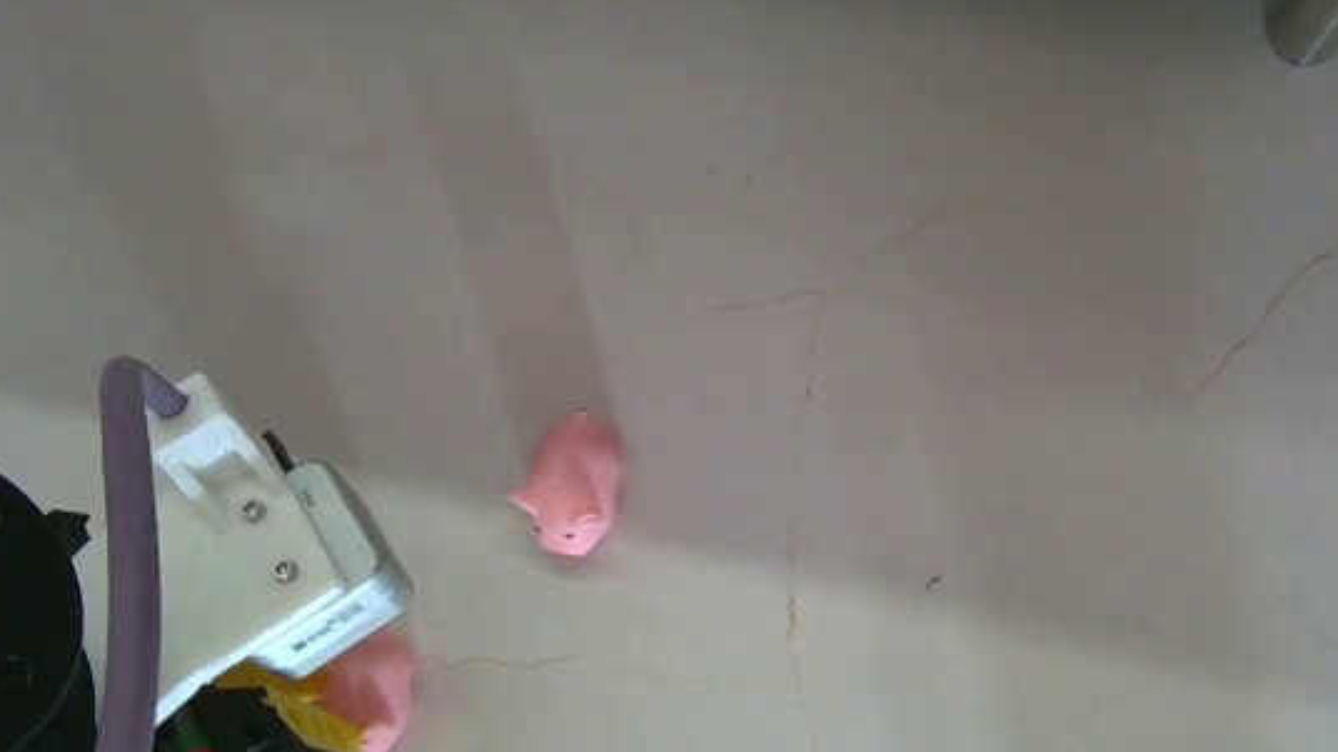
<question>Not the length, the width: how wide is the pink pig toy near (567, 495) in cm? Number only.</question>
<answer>3.0</answer>
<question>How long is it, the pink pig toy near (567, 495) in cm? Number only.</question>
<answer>4.5</answer>
